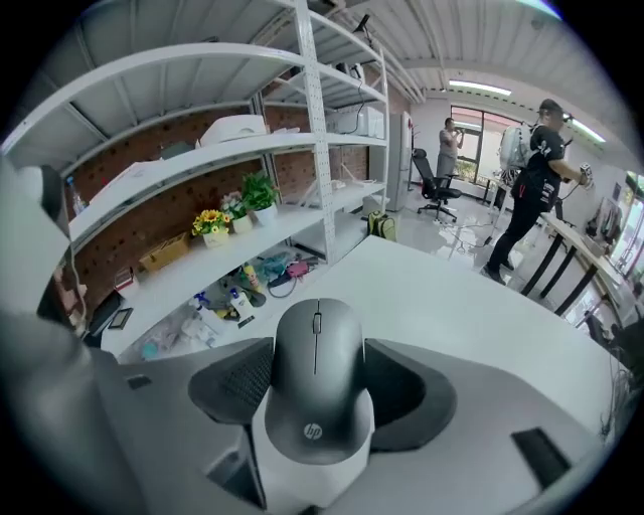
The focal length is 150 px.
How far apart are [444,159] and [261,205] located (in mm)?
3284

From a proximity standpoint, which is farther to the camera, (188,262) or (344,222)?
(344,222)

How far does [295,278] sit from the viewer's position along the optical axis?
1.08 meters

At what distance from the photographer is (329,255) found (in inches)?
44.21

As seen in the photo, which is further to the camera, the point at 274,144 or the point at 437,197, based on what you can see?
the point at 437,197

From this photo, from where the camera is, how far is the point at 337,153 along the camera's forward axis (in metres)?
1.63

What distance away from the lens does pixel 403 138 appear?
61.78 inches

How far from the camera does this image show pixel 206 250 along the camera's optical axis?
2.353 feet

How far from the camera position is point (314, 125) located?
609 millimetres

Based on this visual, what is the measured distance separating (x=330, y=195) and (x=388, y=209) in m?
1.84

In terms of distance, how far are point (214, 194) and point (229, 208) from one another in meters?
0.49

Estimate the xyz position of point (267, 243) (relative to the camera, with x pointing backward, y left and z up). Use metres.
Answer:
(-0.718, 0.254, 0.092)

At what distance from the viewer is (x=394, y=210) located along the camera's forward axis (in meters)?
2.27

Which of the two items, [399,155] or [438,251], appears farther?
[399,155]

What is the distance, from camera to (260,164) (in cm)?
109.7

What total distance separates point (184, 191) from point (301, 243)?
1017mm

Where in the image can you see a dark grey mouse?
(315,387)

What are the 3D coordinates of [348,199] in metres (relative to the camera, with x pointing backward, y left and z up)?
(-1.057, -0.216, 0.462)
